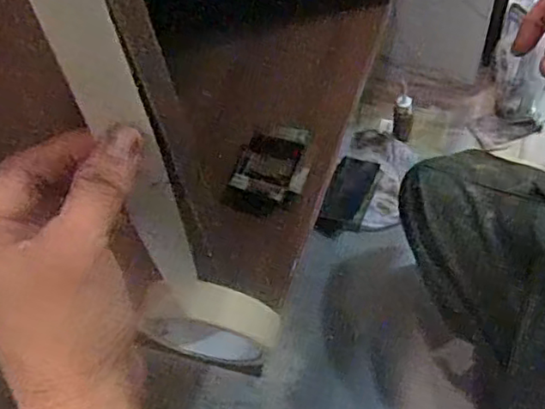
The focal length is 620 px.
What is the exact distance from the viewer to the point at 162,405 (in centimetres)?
80.5

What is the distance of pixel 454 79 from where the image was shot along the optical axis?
3.480 ft

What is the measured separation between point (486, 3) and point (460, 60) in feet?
0.346

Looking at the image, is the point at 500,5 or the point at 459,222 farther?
the point at 500,5

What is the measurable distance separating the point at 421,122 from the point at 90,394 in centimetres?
88.1

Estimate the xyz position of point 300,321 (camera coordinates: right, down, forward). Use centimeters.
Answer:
(4.0, 16.1, 85.2)

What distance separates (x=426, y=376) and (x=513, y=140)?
444mm

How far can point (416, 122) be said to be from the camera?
1.040m

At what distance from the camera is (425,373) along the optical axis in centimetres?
80.9

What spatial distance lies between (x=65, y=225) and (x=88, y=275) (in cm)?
2.2

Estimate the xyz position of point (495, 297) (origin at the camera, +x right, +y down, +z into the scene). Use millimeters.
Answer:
(226, 95, 604)

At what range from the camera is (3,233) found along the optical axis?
27.0cm

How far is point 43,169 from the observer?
0.918ft

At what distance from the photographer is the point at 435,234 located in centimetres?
69.5

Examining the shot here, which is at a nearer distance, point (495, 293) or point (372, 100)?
point (495, 293)

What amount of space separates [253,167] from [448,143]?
0.469 m

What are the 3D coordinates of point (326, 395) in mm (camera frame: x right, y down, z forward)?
(71, 249, 804)

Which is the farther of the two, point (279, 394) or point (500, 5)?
point (500, 5)

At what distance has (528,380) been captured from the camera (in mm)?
524

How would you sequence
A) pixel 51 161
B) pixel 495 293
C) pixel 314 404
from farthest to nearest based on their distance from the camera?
pixel 314 404 → pixel 495 293 → pixel 51 161

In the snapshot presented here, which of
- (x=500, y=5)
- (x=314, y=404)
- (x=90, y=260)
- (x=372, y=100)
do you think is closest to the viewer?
(x=90, y=260)

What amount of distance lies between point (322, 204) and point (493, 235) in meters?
0.366

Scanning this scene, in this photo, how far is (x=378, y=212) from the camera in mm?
945
